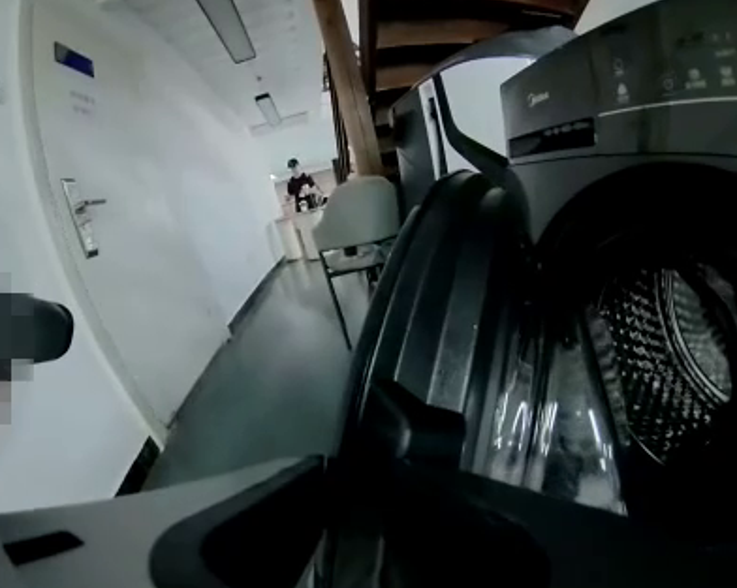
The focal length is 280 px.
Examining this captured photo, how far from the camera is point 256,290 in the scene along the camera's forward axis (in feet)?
9.68

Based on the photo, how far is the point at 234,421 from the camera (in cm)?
107.7

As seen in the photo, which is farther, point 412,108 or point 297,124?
point 297,124

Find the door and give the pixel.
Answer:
(459, 344)

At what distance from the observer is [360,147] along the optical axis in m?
1.60

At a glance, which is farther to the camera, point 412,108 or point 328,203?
point 328,203

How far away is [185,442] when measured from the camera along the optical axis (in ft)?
3.23

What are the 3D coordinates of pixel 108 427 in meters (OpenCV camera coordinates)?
(-0.959, 0.472, 0.741)

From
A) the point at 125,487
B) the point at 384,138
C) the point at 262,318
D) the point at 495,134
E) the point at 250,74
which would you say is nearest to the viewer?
the point at 495,134

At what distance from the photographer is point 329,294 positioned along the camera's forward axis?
2.46 meters

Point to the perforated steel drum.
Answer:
(666, 344)

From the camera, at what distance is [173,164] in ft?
5.55

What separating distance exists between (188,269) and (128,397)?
992 millimetres

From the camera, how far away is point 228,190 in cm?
276.6

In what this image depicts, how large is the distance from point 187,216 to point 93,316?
3.825 ft

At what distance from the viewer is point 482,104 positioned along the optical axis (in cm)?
61.0

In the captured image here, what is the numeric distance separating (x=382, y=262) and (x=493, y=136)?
2.569ft

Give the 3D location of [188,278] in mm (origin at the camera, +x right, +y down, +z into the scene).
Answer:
(-1145, -113, 1633)

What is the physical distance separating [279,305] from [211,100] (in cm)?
251.2
